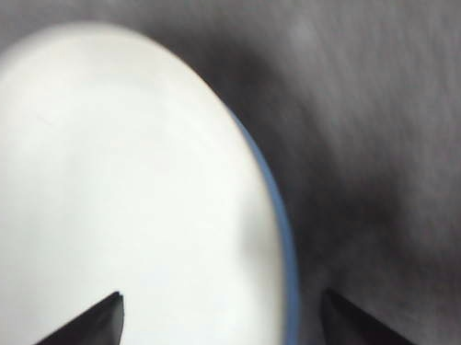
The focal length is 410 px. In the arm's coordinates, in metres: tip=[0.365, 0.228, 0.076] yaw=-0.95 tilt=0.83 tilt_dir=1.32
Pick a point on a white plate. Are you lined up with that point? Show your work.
White plate: at (104, 216)
Where the gripper would land if lowered vertically: (262, 304)
Gap right in the image ≈ -0.089 m
Gap up in the image ≈ 0.040 m
Image right, in the arm's axes = (cos(yaw), sin(yaw)) = (cos(-0.95), sin(-0.95)) = (0.582, -0.813)
Image up, in the arm's axes = (-sin(yaw), cos(yaw)) = (0.813, 0.582)
Move = gap right × image right + gap up × image up = -0.089 × (0.582, -0.813) + 0.040 × (0.813, 0.582) = (-0.019, 0.096) m
Goal = tip + move = (0.365, 0.228) + (-0.019, 0.096) = (0.346, 0.324) m
Length of the move = √((-0.019)² + 0.096²) = 0.098 m
Lined up (within 0.02 m)? 0.098 ≥ 0.02, so no
